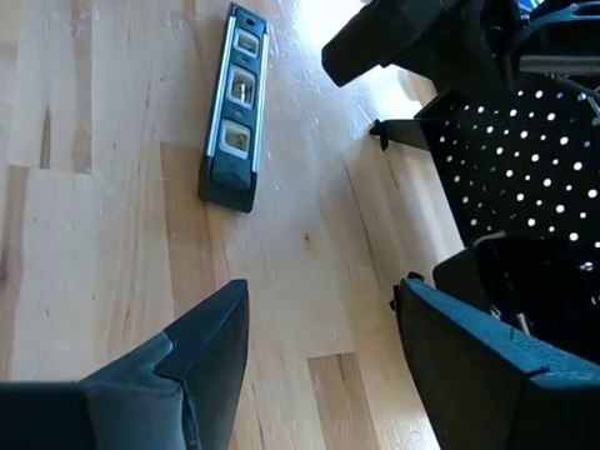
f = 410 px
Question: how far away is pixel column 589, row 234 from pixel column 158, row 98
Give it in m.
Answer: approx 0.345 meters

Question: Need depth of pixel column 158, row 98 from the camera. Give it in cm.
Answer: It's roughly 29.8 centimeters from the lens.

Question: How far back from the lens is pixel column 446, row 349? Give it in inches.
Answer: The depth is 3.1 inches.

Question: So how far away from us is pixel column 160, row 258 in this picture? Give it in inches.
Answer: Approximately 9.7 inches.

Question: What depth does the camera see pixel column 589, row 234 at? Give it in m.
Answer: About 0.317 meters.

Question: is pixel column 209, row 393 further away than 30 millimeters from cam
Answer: Yes.

